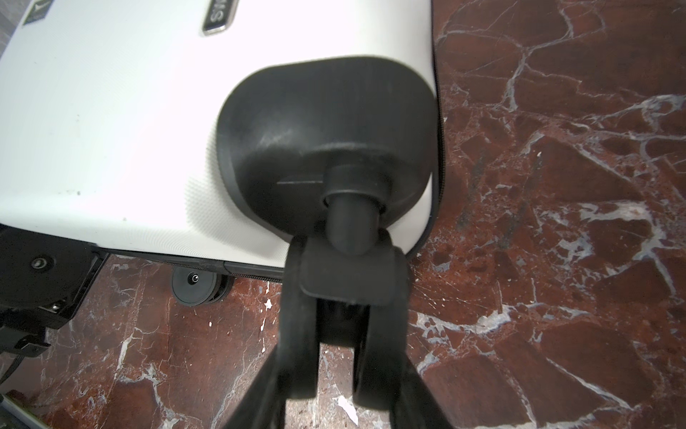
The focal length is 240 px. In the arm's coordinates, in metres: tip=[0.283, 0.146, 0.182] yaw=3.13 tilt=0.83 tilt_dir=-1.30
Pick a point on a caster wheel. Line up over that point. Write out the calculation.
Caster wheel: pixel (198, 286)
Where the gripper would land: (331, 354)
Gap right in the image ≈ -0.199 m
Gap up in the image ≈ 0.037 m
Image right, in the arm's axes = (cos(yaw), sin(yaw)) = (cos(3.13), sin(3.13)) = (-1.000, 0.012)
Image up, in the arm's axes = (-sin(yaw), cos(yaw)) = (-0.012, -1.000)
Move = gap right × image right + gap up × image up = -0.199 × (-1.000, 0.012) + 0.037 × (-0.012, -1.000) = (0.199, -0.039) m
Target = tip + move = (0.283, 0.146) + (0.199, -0.039) = (0.482, 0.107) m
Distance to move = √(0.199² + (-0.039)²) = 0.203 m
Lined up before the move (within 0.02 m)? 0.203 ≥ 0.02, so no
